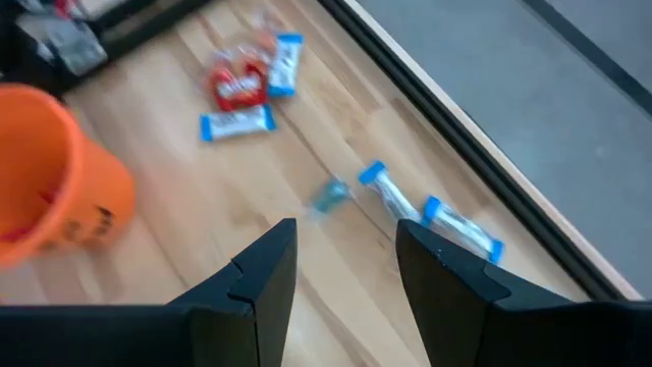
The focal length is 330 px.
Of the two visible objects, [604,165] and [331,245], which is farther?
[604,165]

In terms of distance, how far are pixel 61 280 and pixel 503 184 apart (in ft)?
1.72

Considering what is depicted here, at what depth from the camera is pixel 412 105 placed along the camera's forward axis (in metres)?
0.42

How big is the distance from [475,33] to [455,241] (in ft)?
4.36

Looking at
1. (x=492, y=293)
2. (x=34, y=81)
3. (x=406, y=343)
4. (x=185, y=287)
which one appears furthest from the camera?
(x=34, y=81)

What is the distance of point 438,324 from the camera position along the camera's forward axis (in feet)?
0.26

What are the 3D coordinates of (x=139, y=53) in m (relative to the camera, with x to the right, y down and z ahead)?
(-0.261, -0.180, 0.465)

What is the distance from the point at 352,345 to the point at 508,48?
1443mm

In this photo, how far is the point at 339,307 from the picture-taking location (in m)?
0.36

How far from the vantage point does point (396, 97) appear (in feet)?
1.38

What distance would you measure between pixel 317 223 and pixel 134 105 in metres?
0.29

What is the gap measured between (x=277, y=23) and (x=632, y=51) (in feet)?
5.23

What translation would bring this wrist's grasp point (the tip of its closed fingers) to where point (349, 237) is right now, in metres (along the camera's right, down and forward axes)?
(0.019, 0.045, 0.270)

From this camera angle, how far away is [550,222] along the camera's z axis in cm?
35.3

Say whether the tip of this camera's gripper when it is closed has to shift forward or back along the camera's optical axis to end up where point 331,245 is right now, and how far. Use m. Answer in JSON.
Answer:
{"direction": "forward", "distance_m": 0.269}

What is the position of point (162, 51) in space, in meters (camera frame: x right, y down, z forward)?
(-0.227, -0.182, 0.463)

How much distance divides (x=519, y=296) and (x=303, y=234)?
0.33 m

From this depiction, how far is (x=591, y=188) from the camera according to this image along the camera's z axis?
1.18 meters

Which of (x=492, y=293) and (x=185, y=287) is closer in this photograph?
(x=492, y=293)

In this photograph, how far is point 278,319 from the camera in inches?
3.15

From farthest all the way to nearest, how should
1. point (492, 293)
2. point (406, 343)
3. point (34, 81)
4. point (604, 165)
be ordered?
point (604, 165)
point (34, 81)
point (406, 343)
point (492, 293)

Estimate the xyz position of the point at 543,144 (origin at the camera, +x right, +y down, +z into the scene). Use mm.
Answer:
(822, -139, 1235)

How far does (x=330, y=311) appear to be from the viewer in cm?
35.9

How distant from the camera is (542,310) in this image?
1.82 inches

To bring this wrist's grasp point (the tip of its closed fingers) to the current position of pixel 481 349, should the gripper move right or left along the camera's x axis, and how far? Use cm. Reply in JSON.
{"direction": "right", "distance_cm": 1.9}

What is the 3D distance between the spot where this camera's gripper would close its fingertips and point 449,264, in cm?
4.0

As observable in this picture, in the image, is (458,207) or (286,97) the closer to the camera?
(458,207)
